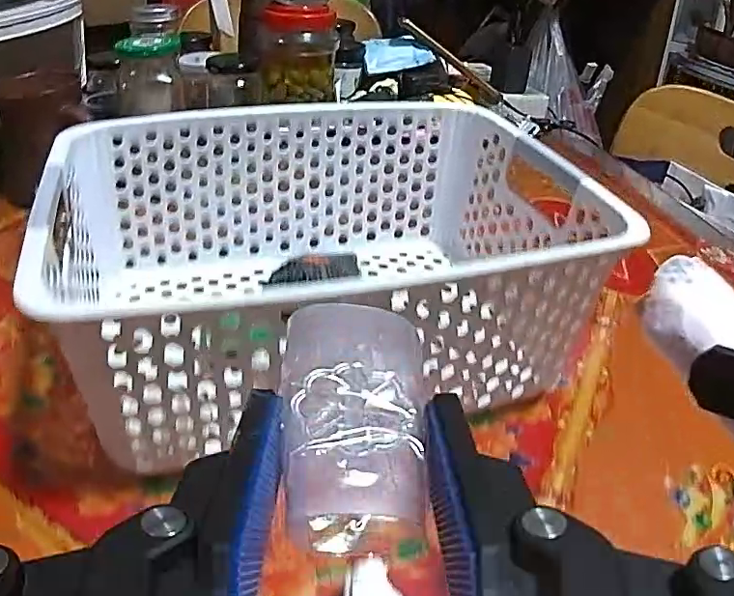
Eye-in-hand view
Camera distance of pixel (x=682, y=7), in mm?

1782 mm

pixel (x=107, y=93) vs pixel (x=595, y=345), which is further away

Pixel (x=107, y=93)

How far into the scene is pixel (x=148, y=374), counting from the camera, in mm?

226 mm

